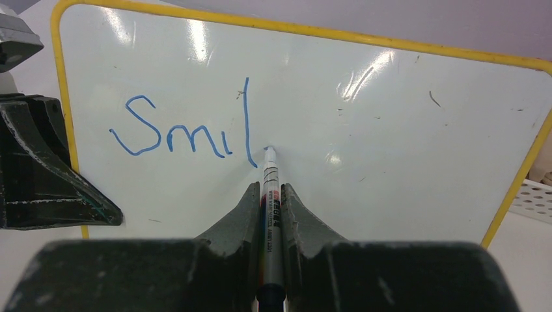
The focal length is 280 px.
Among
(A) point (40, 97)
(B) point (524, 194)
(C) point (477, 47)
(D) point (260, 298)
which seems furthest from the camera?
(C) point (477, 47)

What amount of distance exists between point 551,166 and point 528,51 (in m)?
0.23

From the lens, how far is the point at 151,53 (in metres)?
0.19

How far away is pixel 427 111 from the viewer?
19.5 centimetres

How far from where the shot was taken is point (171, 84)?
20.1cm

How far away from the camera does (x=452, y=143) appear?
0.667 ft

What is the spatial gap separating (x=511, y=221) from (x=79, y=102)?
517 millimetres

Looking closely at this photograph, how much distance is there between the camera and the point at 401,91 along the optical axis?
0.629 ft

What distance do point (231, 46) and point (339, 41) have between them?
72 mm

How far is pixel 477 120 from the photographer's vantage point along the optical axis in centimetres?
19.6

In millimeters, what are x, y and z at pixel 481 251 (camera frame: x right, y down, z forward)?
(25, 11, 34)

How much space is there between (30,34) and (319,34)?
8.62 inches

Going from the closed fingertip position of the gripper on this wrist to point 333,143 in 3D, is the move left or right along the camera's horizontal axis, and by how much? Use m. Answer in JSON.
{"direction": "right", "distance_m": 0.045}

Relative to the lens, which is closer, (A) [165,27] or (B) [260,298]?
(B) [260,298]

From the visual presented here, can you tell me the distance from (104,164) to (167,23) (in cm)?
12.5

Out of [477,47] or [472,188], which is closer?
[472,188]

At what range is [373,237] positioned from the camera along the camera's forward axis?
248 mm

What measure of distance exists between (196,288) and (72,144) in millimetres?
245

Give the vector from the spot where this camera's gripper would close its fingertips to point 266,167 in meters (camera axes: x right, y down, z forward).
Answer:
(-0.003, -0.011, 0.019)

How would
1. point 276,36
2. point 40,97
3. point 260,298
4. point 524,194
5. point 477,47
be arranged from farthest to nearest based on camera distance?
point 477,47, point 524,194, point 40,97, point 276,36, point 260,298

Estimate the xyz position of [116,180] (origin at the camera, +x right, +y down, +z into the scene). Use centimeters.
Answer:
(-13.3, 2.0, 23.5)

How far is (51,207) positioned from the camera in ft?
0.75

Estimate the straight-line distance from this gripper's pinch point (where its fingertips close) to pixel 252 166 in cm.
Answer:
7.4

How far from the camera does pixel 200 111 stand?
0.679 ft

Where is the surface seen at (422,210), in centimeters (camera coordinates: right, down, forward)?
(12.0, 4.4, 22.9)

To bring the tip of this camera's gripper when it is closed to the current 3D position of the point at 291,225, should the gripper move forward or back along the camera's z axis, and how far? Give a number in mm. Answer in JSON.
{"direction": "back", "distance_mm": 59}
